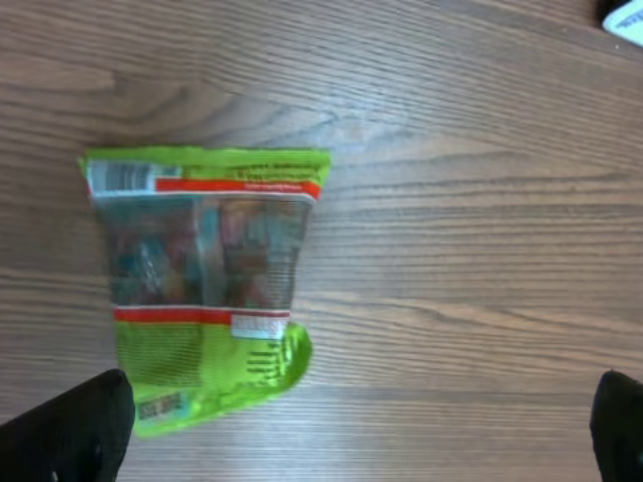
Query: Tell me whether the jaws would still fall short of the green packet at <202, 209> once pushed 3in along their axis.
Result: yes
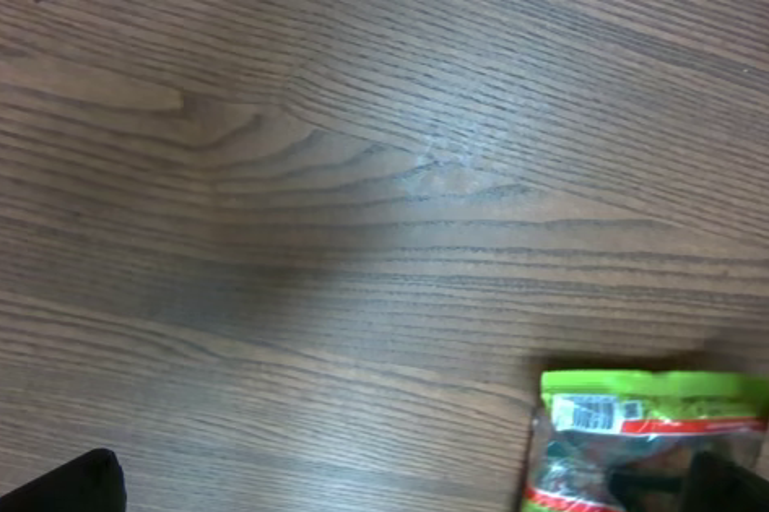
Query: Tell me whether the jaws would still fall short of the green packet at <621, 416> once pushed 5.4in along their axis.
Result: yes
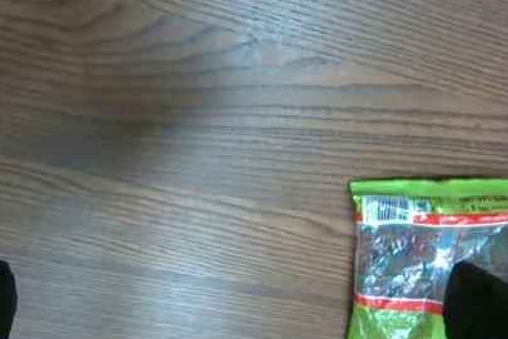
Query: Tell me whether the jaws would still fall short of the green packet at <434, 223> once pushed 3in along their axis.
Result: yes
